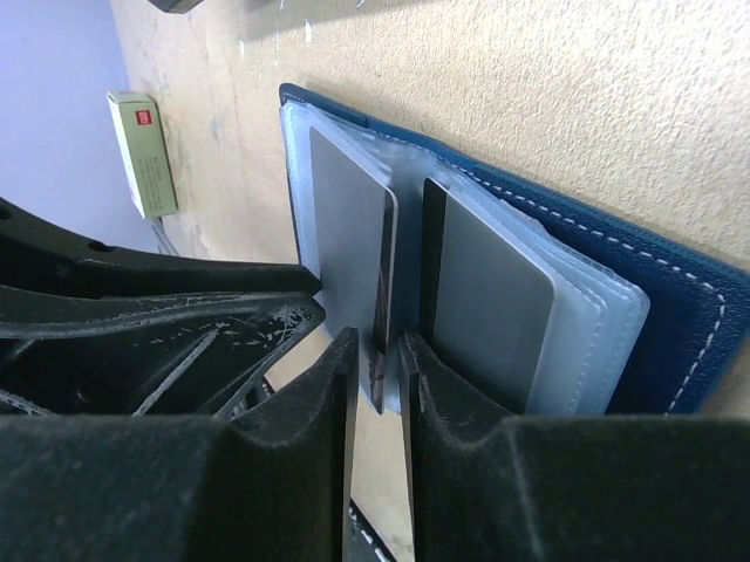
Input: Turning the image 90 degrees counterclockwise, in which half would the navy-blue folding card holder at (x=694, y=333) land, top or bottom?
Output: Top
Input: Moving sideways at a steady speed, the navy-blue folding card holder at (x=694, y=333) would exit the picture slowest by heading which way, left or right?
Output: Left
